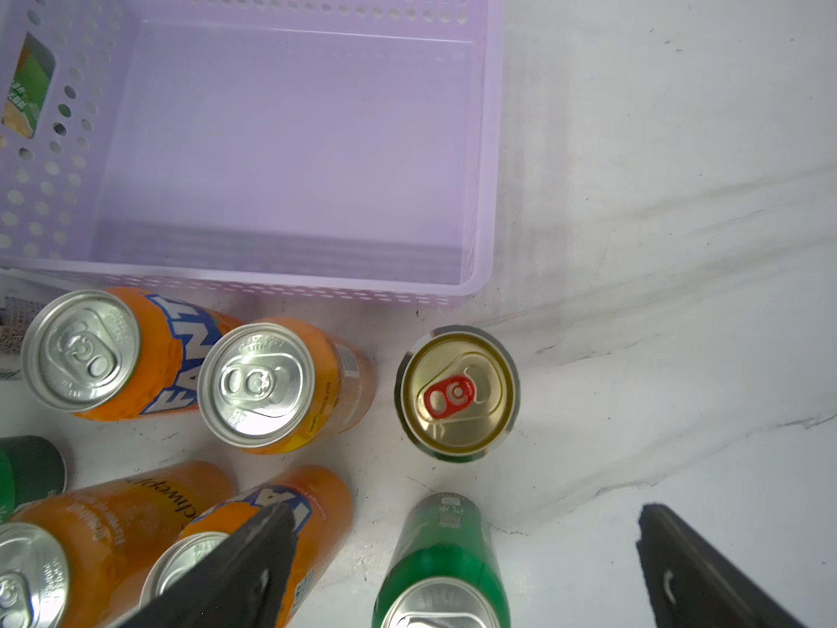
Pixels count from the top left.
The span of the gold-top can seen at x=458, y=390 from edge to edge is 6.0 cm.
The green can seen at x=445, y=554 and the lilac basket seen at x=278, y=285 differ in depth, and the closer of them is the green can.
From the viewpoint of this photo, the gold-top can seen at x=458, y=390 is 17.2 cm away.
